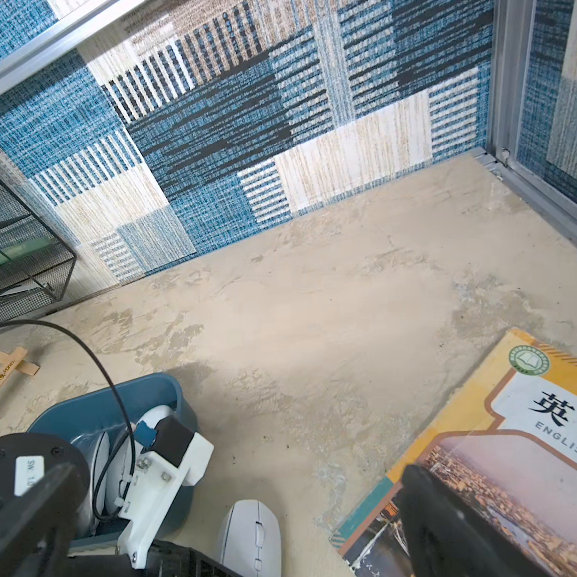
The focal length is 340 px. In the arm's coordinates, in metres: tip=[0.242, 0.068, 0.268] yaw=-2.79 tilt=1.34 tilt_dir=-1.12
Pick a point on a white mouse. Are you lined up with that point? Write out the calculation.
White mouse: pixel (249, 536)
Spot straight below the gripper: below the picture
Offset right in the picture ≈ -0.085 m
Offset up in the picture ≈ 0.053 m
Picture right, in the arm's axes = (cos(yaw), sin(yaw)) = (cos(-2.79), sin(-2.79)) = (-0.939, -0.344)
Picture up, in the arm's axes = (-sin(yaw), cos(yaw)) = (0.344, -0.939)
Move = offset right × picture right + offset up × picture up = -0.085 × (-0.939, -0.344) + 0.053 × (0.344, -0.939) = (0.098, -0.021) m
New position = tip + move = (0.242, 0.068) + (0.098, -0.021) = (0.340, 0.047) m
Length of the move = √(0.098² + (-0.021)²) = 0.100 m
Lined up (within 0.02 m)? 0.100 ≥ 0.02, so no
